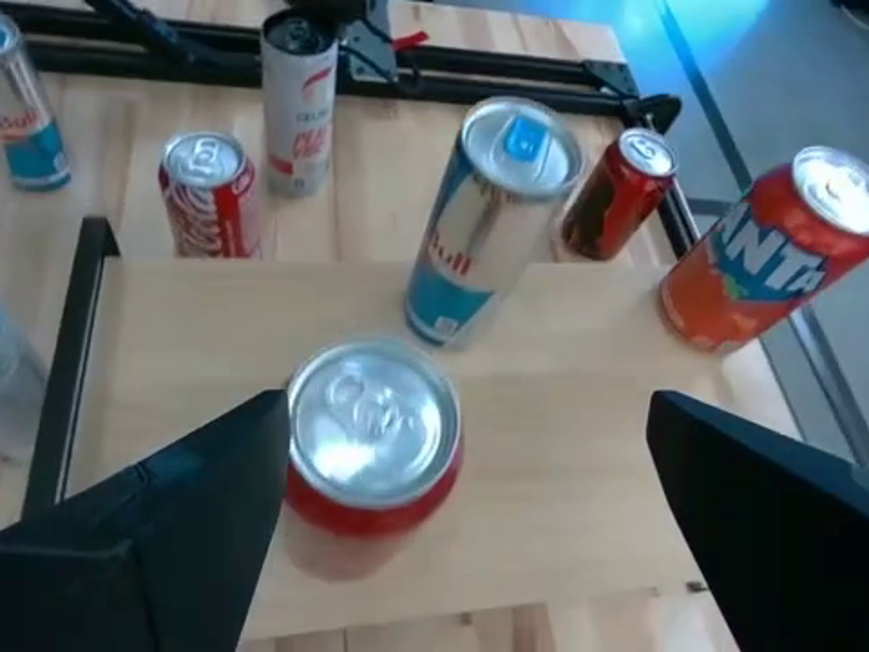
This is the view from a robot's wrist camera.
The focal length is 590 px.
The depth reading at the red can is 17.9 cm.
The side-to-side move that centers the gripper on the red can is 2.8 cm left.
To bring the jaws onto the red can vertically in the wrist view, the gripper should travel 4.1 cm down.
